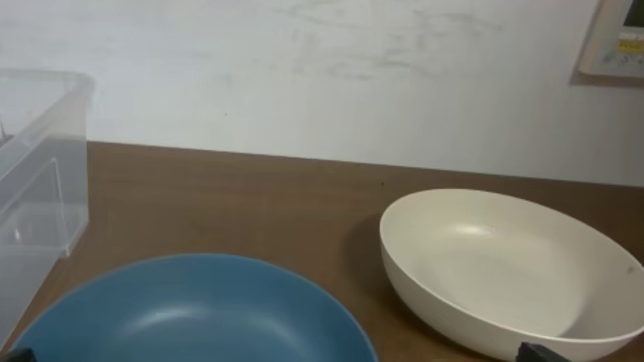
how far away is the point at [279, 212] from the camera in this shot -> 0.499 m
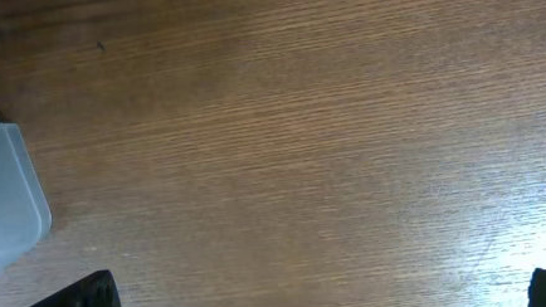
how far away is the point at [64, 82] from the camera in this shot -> 0.247 m
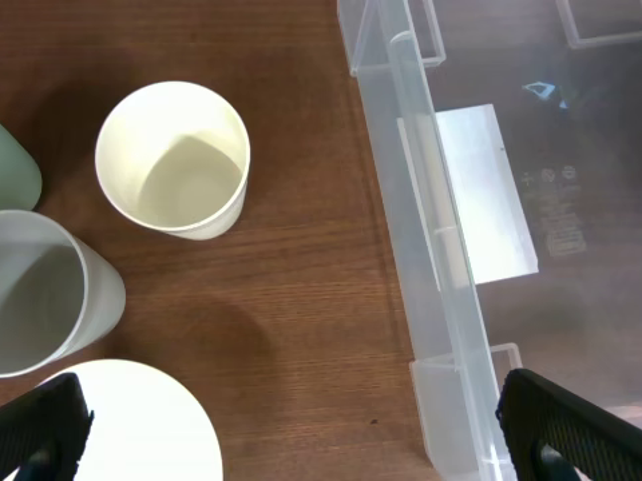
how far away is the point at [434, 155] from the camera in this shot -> 0.163 m
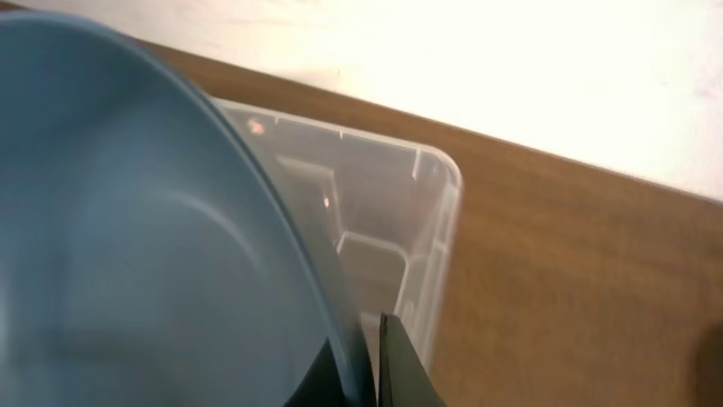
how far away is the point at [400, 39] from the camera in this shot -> 0.399 m
